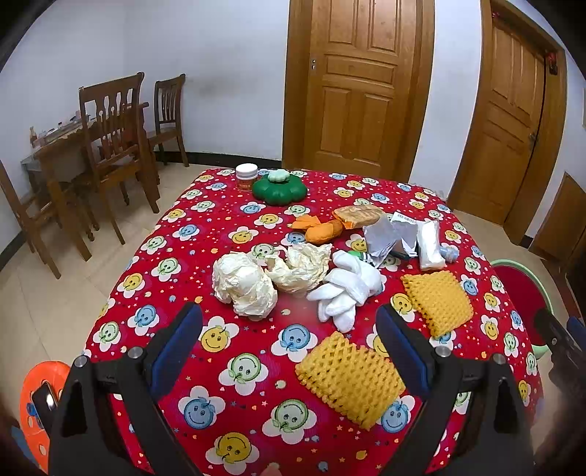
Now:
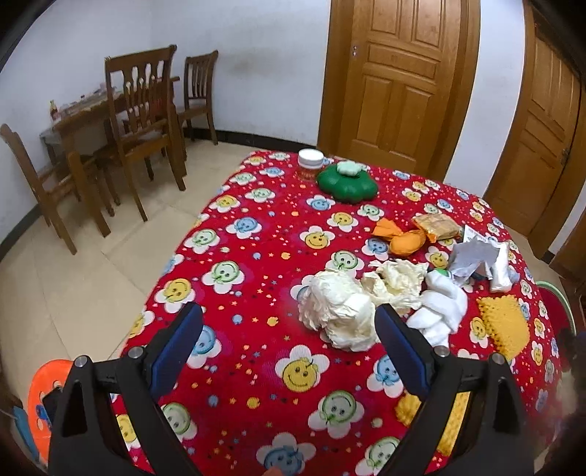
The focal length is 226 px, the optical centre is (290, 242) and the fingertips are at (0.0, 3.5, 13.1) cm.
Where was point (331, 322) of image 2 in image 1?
[231, 292]
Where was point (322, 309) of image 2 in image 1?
[220, 280]
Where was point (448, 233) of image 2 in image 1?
[368, 220]
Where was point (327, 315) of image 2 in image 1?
[225, 285]
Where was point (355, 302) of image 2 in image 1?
[243, 272]
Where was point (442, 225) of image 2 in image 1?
[364, 213]
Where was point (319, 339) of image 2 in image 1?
[232, 311]
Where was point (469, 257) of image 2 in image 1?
[386, 238]
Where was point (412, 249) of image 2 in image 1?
[326, 236]
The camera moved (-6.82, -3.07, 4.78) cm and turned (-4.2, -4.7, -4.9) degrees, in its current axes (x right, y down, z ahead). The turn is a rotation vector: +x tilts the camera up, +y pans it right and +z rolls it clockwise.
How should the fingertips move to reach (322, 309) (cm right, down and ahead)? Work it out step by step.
Same point in image 1: (220, 280)
Lens distortion: small
Without the rotation = (220, 280) rotated by (4.2, 4.7, 4.9) degrees = (238, 257)
Parallax in x = 238 - 322 = -84 px
Pixels from centre = 238 - 290 = -52 px
Depth = (focal length * move right - pixels from centre * move ahead) / parallax = (226 * (-6.82) - (-52) * 4.78) / (-84) = (-1541.32 - (-248.56)) / (-84) = -1292.76 / (-84) = 15.4 cm
Right of the camera ≈ 2.2 cm
Down from the camera ≈ 4.8 cm
From the fingertips = (right, down, depth) - fingertips = (2.2, 4.8, 15.4) - (0.0, 3.5, 13.1) = (2.2, 1.3, 2.3) cm
Between the fingers? no
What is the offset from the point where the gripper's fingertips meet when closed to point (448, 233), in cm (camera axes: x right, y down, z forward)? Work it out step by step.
Same point in image 1: (368, 220)
Lens distortion: too large to triangulate
Estimated depth ≈ 24.9 cm
Right of the camera ≈ 21.1 cm
Down from the camera ≈ -1.2 cm
From the fingertips = (right, down, depth) - fingertips = (21.1, -1.2, 24.9) - (0.0, 3.5, 13.1) = (21.1, -4.7, 11.8) cm
Between the fingers? no
